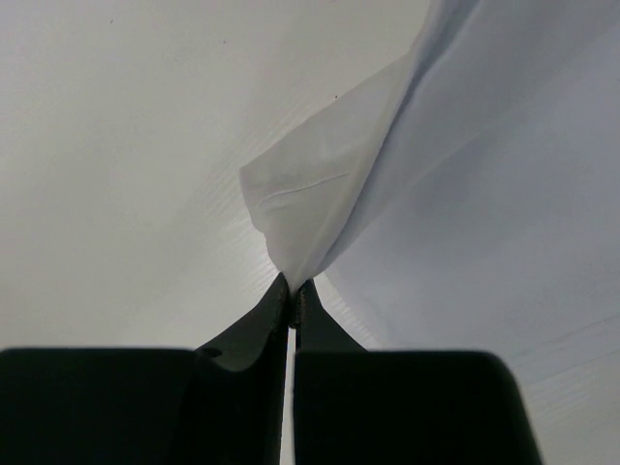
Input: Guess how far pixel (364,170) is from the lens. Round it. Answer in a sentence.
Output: The camera depth at pixel (364,170) is 0.24 m.
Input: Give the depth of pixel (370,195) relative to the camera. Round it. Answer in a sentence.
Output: In camera coordinates, pixel (370,195) has a depth of 0.25 m.
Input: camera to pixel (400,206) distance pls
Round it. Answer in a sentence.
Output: Pixel (400,206) lies at roughly 0.24 m from the camera.
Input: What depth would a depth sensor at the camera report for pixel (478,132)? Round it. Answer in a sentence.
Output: The distance from the camera to pixel (478,132) is 0.22 m.
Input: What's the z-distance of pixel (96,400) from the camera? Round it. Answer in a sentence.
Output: The camera depth at pixel (96,400) is 0.03 m.
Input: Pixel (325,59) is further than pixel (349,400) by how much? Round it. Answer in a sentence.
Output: Behind pixel (349,400), at a greater camera distance, sits pixel (325,59), by 0.21 m.
